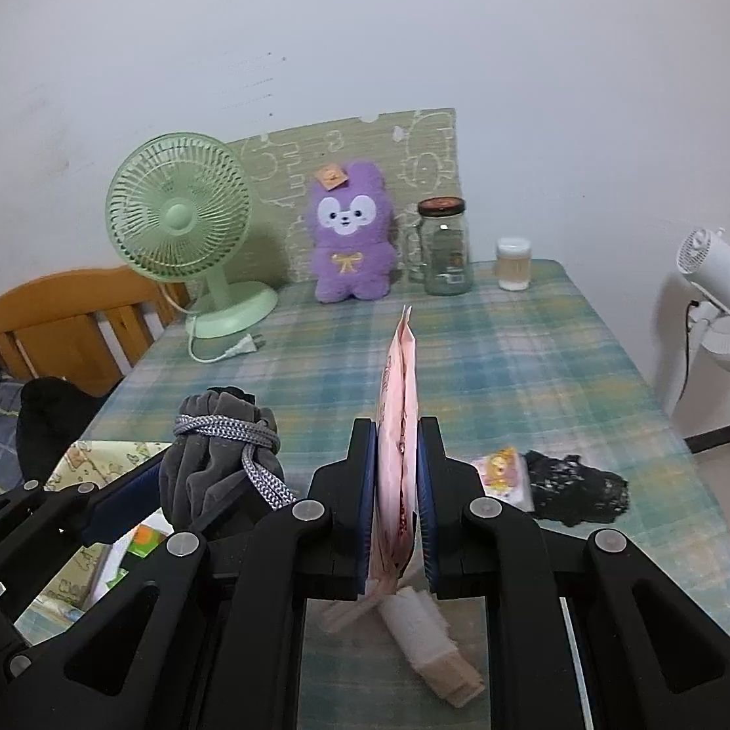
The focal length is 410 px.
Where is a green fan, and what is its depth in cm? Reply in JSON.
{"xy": [187, 231], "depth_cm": 48.0}
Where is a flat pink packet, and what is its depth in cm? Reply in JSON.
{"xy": [397, 435], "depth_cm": 10.9}
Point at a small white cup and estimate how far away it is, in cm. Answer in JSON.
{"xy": [513, 263], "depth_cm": 58.8}
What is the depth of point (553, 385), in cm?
41.2
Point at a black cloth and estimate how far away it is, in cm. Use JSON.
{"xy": [577, 488], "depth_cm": 26.1}
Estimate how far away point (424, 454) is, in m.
0.100
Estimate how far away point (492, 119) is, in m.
0.587
